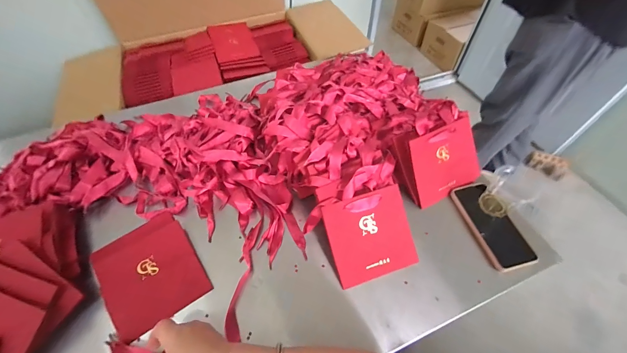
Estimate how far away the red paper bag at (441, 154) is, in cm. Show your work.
Opposite edges: (394, 175), (474, 144)
Actual size across the line of sight ≈ 16.7 cm
Apparent size = √((474 − 394)² + (175 − 144)²) = 86 px
Focal length ≈ 280 px
Distance = focal length × actual size ÷ apparent size = 280 × 16.7 ÷ 86 = 54.4 cm
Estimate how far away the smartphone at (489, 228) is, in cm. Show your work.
Opposite edges: (460, 187), (519, 267)
Actual size across the line of sight ≈ 18.2 cm
Apparent size = √((519 − 460)² + (267 − 187)²) = 99 px
Distance = focal length × actual size ÷ apparent size = 280 × 18.2 ÷ 99 = 51.5 cm
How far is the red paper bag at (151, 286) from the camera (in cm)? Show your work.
Opposite edges: (104, 303), (195, 250)
Actual size across the line of sight ≈ 17.5 cm
Apparent size = √((195 − 104)² + (303 − 250)²) = 105 px
Distance = focal length × actual size ÷ apparent size = 280 × 17.5 ÷ 105 = 46.7 cm
